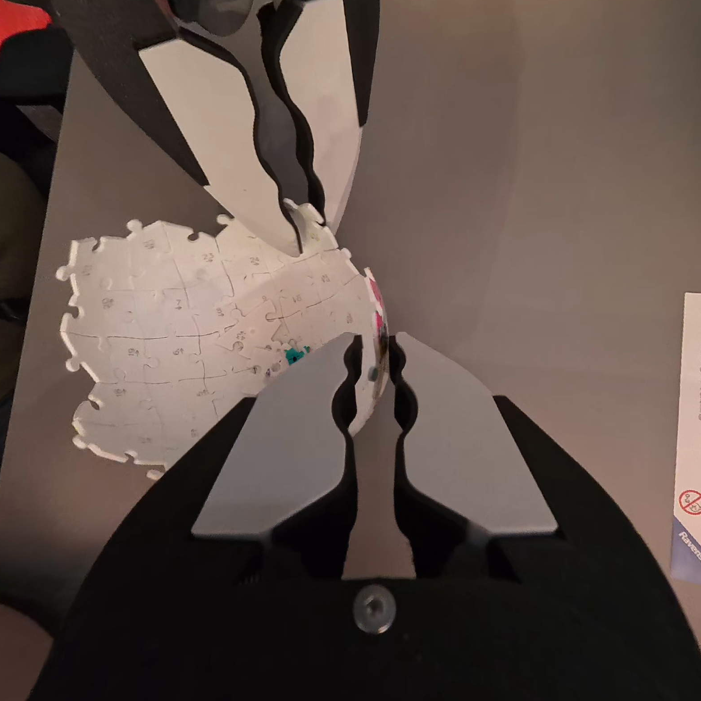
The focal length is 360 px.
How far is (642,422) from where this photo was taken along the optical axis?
0.582ft

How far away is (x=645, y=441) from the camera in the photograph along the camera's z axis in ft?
0.576

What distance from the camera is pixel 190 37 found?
114mm

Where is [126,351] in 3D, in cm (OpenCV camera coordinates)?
(-10.4, 0.1, 18.0)

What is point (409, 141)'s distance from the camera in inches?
9.27

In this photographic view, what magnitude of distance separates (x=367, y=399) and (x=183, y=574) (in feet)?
0.297

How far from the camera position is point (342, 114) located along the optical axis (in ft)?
0.472

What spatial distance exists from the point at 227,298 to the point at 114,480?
141mm

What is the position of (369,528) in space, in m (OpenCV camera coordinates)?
(0.012, 0.101, 0.200)

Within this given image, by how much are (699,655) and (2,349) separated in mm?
521

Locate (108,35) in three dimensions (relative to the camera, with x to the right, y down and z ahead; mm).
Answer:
(-65, -85, 107)

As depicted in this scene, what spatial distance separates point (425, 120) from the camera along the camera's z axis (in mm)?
236

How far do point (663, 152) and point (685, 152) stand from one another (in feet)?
0.039

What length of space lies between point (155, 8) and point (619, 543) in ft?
0.553

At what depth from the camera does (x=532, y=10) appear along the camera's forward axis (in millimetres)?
232

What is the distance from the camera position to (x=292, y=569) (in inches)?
2.28

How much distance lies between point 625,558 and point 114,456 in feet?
0.550

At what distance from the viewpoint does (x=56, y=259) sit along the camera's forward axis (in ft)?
0.922
